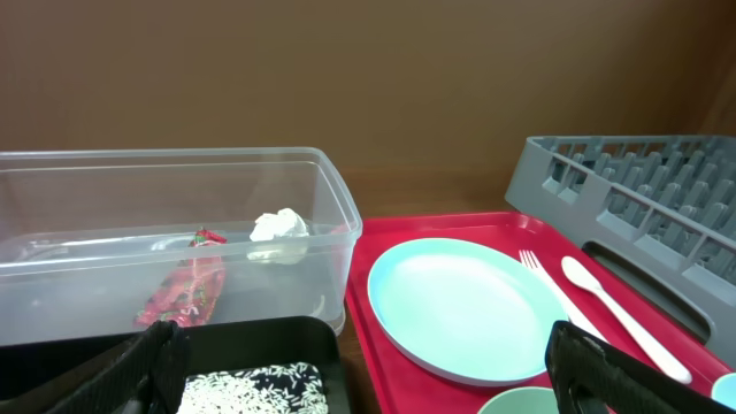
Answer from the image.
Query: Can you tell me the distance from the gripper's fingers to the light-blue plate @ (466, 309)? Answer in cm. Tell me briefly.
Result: I estimate 28.4 centimeters.
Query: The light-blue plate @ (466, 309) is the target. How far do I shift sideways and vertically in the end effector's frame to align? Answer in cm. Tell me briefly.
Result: Shift 9.3 centimeters to the right and 17.1 centimeters down.
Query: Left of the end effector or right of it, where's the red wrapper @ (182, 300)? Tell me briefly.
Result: From what I can see, left.
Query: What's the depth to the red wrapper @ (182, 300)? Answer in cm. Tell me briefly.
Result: Roughly 25.4 centimeters from the viewpoint.
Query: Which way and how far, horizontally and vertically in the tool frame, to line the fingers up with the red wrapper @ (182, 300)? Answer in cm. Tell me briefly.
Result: Go 12.7 centimeters to the left and 9.6 centimeters down.
